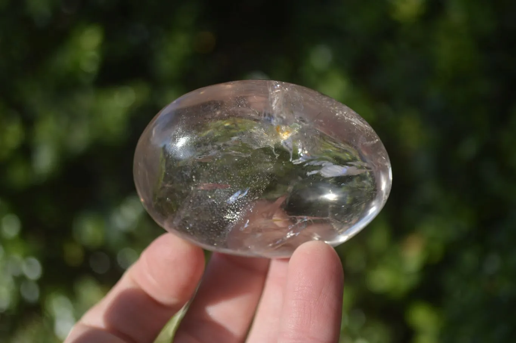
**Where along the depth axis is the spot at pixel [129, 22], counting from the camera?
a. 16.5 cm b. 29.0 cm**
b

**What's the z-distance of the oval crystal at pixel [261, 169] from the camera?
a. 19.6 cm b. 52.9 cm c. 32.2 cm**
a

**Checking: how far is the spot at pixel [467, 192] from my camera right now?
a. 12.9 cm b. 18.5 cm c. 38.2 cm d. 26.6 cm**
d

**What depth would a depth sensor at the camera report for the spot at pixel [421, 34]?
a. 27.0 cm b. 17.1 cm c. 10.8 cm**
a

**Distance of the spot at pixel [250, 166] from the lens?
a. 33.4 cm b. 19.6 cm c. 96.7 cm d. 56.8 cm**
b

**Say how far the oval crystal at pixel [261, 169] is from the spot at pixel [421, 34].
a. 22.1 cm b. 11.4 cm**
b

